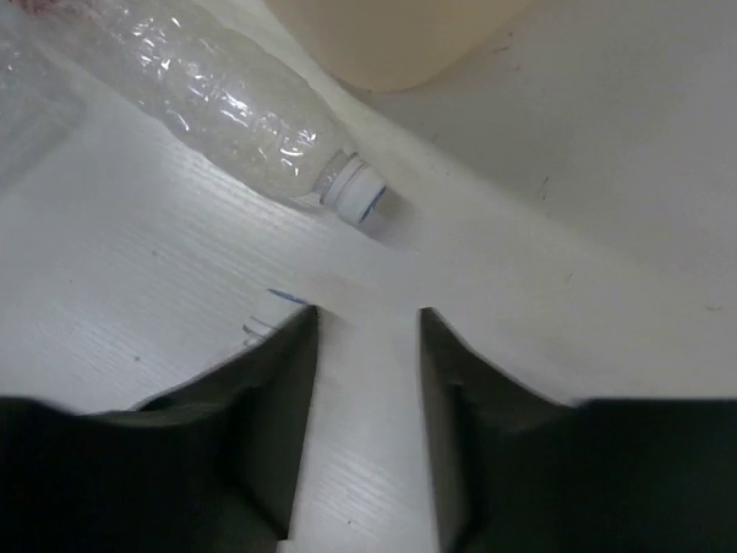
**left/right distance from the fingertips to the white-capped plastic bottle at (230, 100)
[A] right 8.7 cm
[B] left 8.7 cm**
B

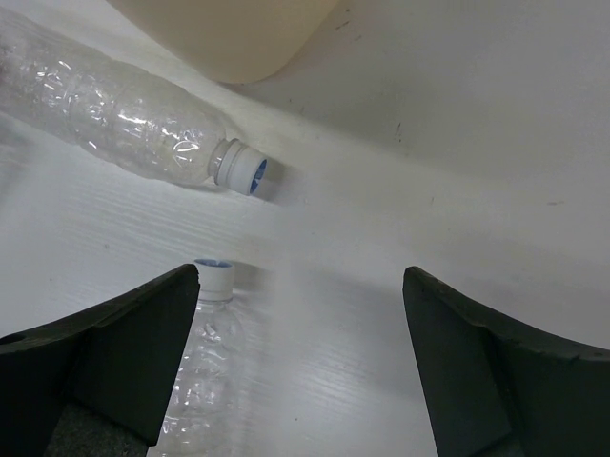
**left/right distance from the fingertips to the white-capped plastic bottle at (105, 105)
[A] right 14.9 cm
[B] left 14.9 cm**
B

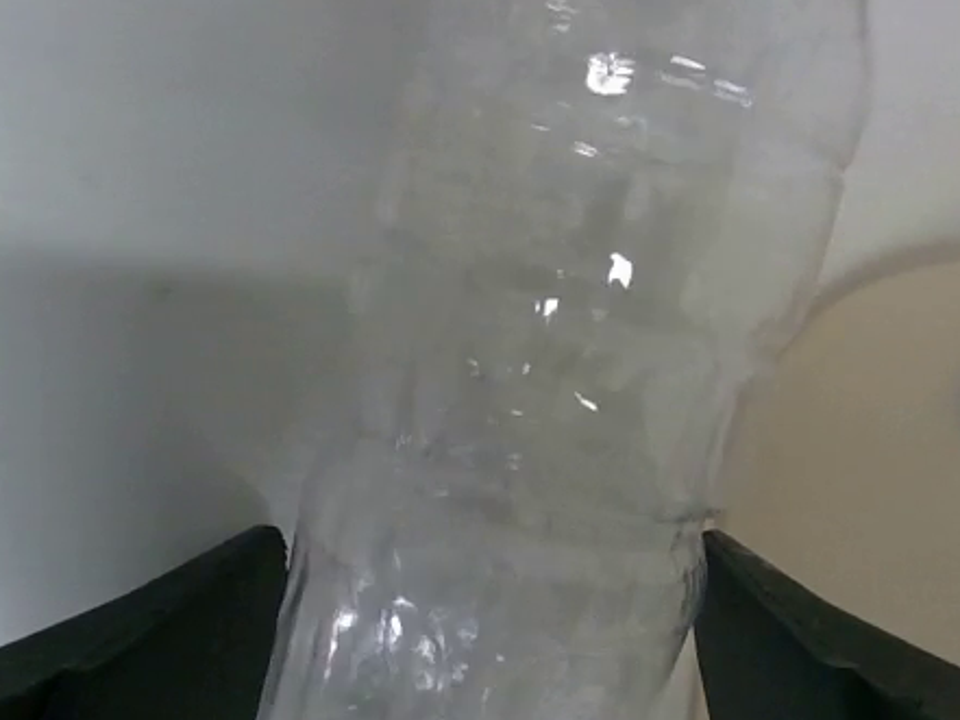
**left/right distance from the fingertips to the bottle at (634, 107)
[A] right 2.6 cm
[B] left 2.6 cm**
A

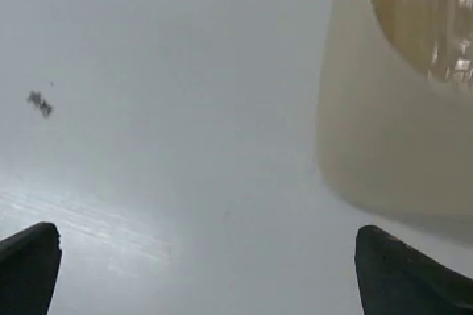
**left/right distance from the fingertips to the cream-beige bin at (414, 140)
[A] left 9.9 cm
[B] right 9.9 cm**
B

